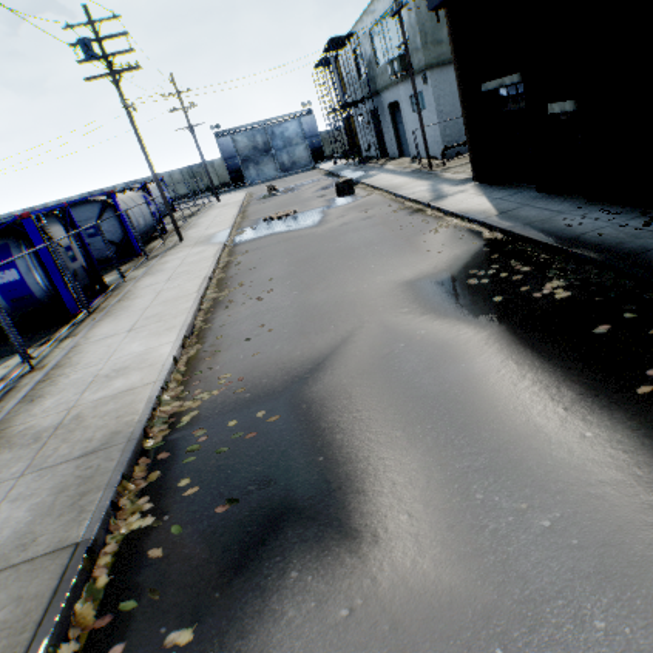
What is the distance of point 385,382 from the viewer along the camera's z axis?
22.0ft

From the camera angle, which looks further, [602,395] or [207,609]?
[602,395]

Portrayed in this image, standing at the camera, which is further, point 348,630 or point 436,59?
point 436,59

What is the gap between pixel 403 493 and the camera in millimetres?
4639

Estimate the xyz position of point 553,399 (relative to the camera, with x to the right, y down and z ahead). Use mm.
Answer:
(2521, 806, 5190)

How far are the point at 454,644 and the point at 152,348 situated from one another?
8.62 meters

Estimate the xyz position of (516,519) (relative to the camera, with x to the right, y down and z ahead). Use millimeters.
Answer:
(1576, 1599, 3915)

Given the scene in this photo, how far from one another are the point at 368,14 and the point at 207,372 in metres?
33.4

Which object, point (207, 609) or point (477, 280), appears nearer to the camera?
point (207, 609)

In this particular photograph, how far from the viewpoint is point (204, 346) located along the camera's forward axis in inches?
404

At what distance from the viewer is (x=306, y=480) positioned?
5.29 m

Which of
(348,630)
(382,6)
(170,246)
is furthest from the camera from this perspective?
(382,6)

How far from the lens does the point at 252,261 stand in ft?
55.4

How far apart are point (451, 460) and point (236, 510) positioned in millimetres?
2247

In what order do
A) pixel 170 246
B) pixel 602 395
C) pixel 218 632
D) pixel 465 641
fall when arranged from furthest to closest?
1. pixel 170 246
2. pixel 602 395
3. pixel 218 632
4. pixel 465 641

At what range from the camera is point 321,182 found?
123 ft

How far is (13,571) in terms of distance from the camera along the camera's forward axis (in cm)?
516

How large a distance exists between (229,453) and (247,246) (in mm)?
14590

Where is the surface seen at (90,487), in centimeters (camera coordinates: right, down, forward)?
(-269, 186, 617)

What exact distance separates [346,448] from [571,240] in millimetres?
6626

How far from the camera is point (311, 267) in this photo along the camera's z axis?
1388 centimetres

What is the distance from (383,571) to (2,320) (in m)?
10.1

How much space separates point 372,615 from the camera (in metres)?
3.60
